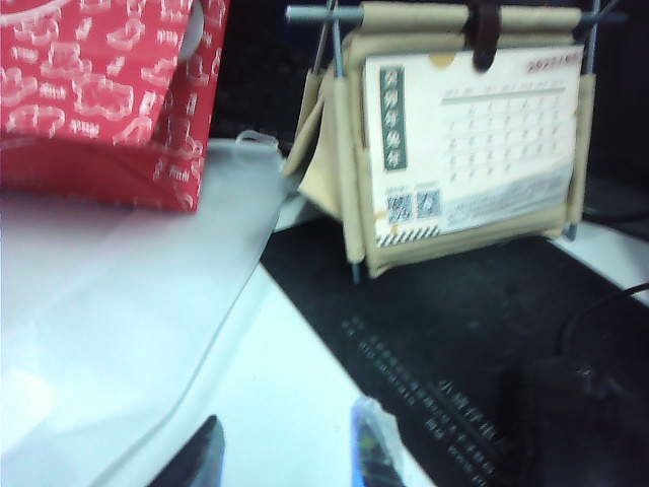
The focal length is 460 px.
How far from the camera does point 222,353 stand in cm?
24.3

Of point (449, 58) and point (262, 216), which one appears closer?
point (449, 58)

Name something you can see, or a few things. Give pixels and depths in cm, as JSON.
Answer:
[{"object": "plastic sheet", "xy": [122, 316], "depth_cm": 25.7}, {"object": "calendar", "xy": [472, 141], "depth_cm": 30.3}, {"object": "black mat", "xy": [446, 344], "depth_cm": 26.3}]

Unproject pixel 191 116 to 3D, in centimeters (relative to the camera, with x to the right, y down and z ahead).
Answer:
(-9.5, -8.6, 31.5)

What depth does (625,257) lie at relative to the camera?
34.9cm

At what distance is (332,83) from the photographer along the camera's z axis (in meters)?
0.274

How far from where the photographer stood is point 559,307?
298mm

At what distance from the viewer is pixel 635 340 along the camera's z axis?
0.925 feet

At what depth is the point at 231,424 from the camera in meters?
0.213

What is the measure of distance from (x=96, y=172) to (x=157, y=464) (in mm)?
191

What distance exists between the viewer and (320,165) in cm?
29.9

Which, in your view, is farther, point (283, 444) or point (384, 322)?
point (384, 322)

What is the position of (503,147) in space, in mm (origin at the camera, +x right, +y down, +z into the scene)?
(118, -64, 315)

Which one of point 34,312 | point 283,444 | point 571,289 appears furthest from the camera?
point 571,289

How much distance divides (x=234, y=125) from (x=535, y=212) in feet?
0.825

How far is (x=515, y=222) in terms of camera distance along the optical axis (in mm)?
339

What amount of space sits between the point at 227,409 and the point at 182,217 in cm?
15.6

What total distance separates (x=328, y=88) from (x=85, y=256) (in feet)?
0.599
